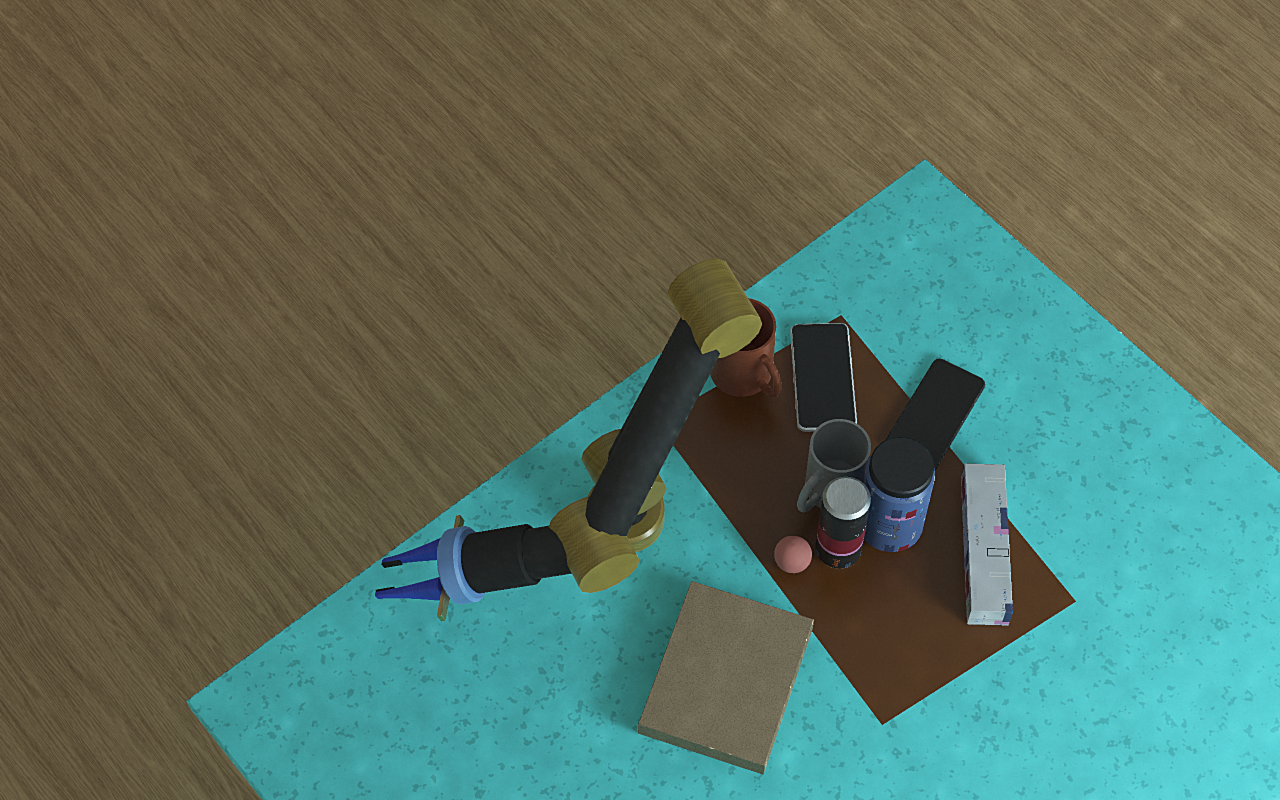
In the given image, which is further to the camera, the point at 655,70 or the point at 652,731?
the point at 655,70

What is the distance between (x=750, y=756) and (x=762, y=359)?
0.468m

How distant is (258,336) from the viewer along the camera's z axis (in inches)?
130.51

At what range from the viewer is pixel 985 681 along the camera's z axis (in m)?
2.379

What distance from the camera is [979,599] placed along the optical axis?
2.388m

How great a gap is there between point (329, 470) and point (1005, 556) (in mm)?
1179

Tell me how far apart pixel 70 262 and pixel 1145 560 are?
179.8 cm

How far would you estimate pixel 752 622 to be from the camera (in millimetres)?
2385

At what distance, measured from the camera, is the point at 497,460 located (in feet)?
10.510

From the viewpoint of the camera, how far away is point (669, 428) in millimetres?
2176

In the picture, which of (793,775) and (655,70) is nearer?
(793,775)

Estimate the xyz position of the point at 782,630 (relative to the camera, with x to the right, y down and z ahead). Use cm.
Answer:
(15.9, 25.7, 237.9)

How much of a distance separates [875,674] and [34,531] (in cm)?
139.2

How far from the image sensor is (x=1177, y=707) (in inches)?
93.00

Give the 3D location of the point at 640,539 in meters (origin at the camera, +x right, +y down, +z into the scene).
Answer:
(0.001, 0.159, 2.435)

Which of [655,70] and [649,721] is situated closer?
[649,721]

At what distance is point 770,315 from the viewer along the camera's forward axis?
8.207 ft
